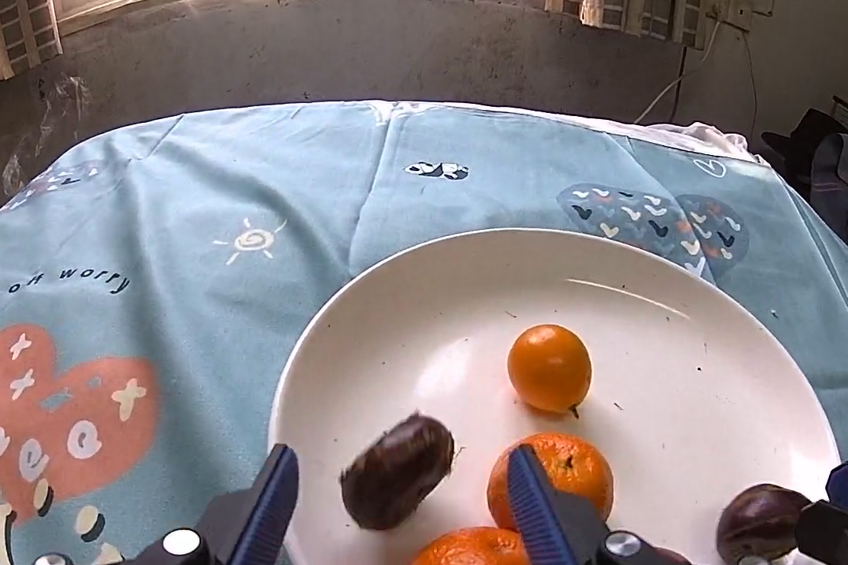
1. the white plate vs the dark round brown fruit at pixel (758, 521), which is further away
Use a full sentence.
Of the white plate and the dark round brown fruit at pixel (758, 521), the more remote from the camera is the white plate.
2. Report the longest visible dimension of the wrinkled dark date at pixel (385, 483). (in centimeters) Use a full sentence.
Physically, the wrinkled dark date at pixel (385, 483) is about 4.1 centimetres in length.
